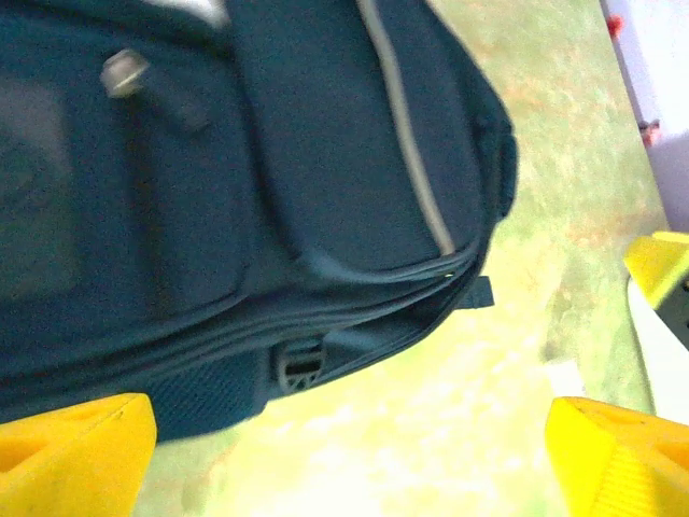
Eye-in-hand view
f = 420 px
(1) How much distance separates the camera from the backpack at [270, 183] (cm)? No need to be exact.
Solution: 20 cm
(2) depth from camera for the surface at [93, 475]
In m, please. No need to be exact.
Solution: 0.07 m
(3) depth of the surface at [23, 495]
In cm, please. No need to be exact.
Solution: 6 cm
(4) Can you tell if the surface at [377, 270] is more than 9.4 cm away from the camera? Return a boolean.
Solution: true
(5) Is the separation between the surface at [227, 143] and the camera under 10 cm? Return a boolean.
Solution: false
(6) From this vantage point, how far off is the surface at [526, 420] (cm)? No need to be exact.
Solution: 37 cm
